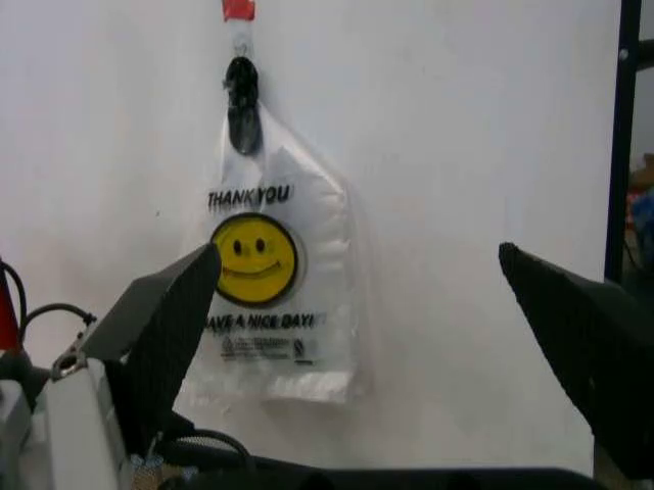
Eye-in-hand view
| the spot at (448,385) camera distance (centimeters) | 53 |
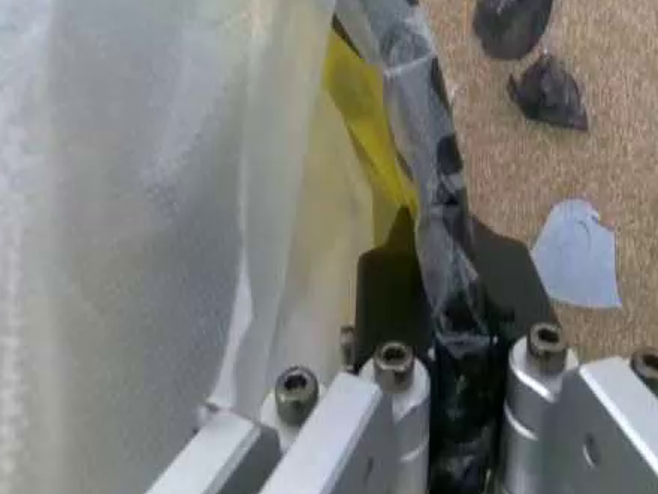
| the spot at (385,283) camera distance (centimeters) | 11 |
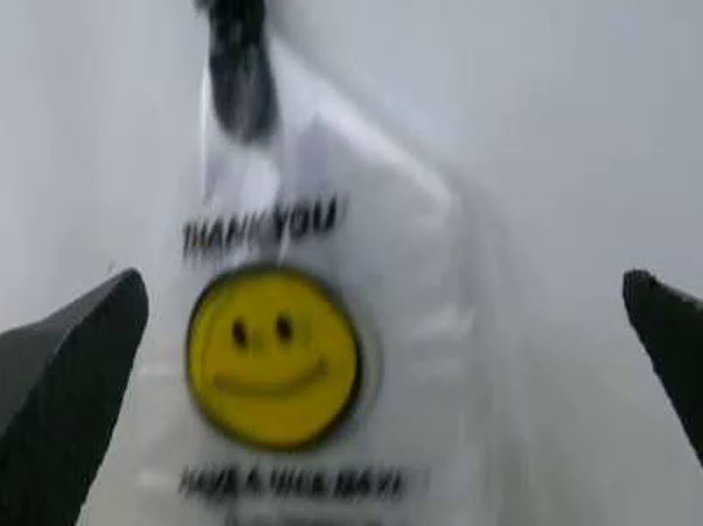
| the spot at (544,523) camera distance (centimeters) | 42 |
